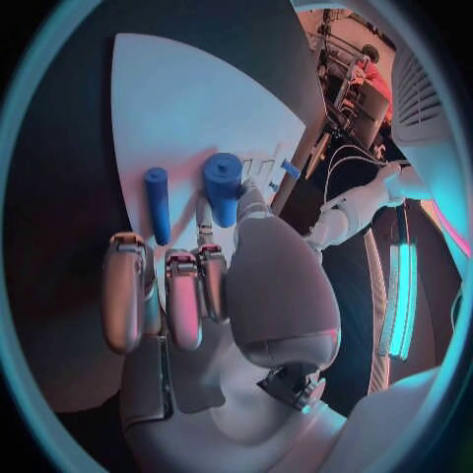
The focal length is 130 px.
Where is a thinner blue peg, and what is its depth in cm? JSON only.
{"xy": [157, 202], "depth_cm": 7.6}
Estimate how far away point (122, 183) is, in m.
0.064
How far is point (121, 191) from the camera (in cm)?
6.8
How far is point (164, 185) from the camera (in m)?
0.074
